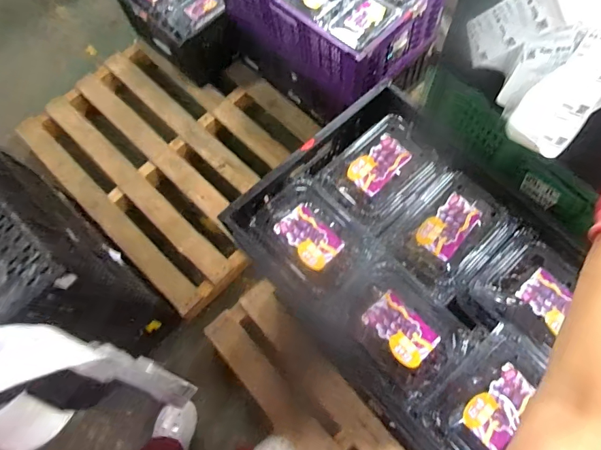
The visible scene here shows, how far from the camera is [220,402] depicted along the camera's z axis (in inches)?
52.33

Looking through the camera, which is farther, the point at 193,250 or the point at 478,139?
the point at 193,250

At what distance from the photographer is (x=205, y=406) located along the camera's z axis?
1322 mm

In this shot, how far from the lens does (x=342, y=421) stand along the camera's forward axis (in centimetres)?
114.3

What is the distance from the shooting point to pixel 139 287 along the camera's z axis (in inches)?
46.53

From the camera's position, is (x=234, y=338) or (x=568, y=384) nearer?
(x=568, y=384)

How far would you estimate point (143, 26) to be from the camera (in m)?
1.468

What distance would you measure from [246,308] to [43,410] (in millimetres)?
889

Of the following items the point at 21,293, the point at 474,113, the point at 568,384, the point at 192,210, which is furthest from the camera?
the point at 192,210

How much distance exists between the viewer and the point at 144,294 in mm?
1204

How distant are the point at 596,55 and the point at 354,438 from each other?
3.413 feet

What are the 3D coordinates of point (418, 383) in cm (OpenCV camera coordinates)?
(18.8, 25.2, 63.8)

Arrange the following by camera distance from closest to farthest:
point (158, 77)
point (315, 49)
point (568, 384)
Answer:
1. point (568, 384)
2. point (315, 49)
3. point (158, 77)

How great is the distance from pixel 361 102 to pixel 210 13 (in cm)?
97.6

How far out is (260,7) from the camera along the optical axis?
123.6cm

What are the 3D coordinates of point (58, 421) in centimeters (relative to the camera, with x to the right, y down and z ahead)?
(-23.8, 19.5, 42.3)

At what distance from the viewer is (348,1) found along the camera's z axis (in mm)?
1148

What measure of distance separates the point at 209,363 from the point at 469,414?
98.3 centimetres

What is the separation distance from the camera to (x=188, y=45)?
58.06 inches

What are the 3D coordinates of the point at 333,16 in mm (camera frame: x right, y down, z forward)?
(94, -580, 1138)

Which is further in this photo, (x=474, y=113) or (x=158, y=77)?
(x=158, y=77)

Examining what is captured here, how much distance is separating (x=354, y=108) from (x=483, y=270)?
1.165 ft

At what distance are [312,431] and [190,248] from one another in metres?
0.683
